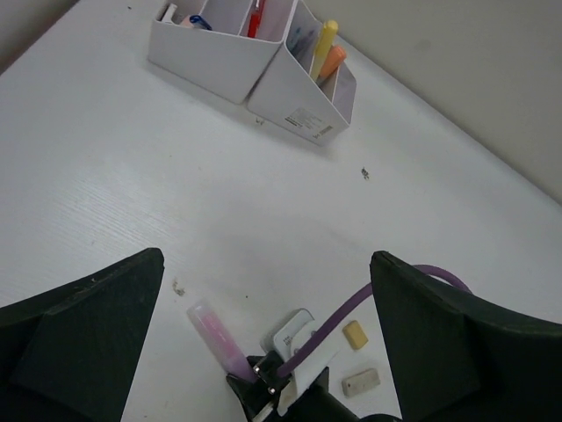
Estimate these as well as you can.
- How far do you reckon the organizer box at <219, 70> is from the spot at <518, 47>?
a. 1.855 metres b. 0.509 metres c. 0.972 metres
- b
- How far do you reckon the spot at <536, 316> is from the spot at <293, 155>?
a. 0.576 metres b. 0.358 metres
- a
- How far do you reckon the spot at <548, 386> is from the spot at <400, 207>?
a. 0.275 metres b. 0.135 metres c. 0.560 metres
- c
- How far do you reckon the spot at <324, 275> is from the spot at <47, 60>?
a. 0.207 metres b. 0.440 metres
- b
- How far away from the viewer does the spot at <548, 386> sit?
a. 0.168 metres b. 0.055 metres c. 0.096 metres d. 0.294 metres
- b
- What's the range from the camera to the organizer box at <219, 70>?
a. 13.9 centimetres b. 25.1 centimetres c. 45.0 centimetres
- c
